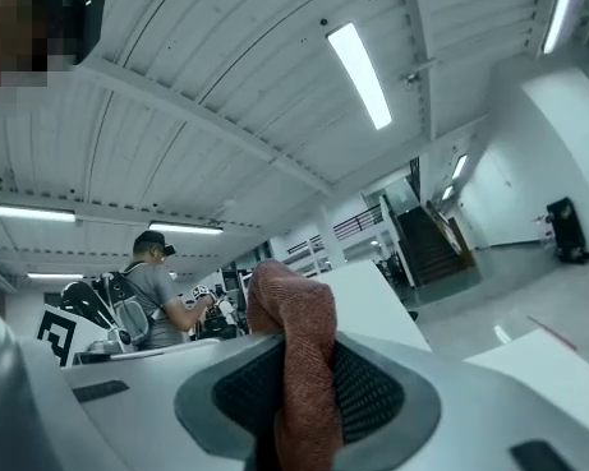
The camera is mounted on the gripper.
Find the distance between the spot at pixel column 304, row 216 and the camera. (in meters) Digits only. 3.92
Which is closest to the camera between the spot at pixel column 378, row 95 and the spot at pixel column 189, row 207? spot at pixel column 378, row 95
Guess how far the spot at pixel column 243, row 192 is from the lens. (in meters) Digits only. 3.01
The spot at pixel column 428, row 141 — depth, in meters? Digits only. 2.53
